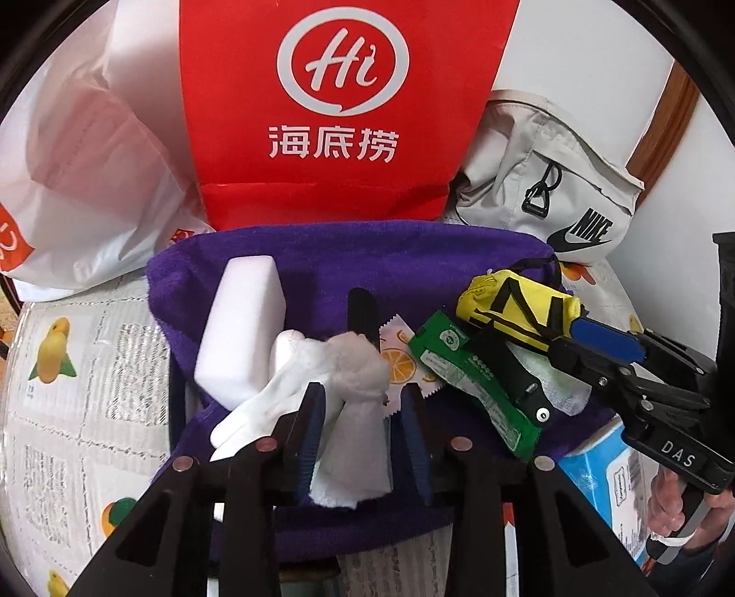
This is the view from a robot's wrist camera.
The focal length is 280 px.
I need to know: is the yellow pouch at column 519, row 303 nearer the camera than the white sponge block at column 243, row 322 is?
No.

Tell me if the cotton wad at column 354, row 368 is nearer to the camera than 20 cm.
Yes.

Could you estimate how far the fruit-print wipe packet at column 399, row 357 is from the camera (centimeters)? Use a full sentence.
The estimated depth of the fruit-print wipe packet at column 399, row 357 from the camera is 19.3 cm.

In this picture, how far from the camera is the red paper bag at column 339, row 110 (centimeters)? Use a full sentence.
Relative to the camera, the red paper bag at column 339, row 110 sits at a depth of 15.5 cm.

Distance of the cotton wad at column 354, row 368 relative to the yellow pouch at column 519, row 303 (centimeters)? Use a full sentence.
The 3D distance between the yellow pouch at column 519, row 303 and the cotton wad at column 354, row 368 comes to 14.4 cm.

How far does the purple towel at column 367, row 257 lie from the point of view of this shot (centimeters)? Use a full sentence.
The depth of the purple towel at column 367, row 257 is 22.7 cm.

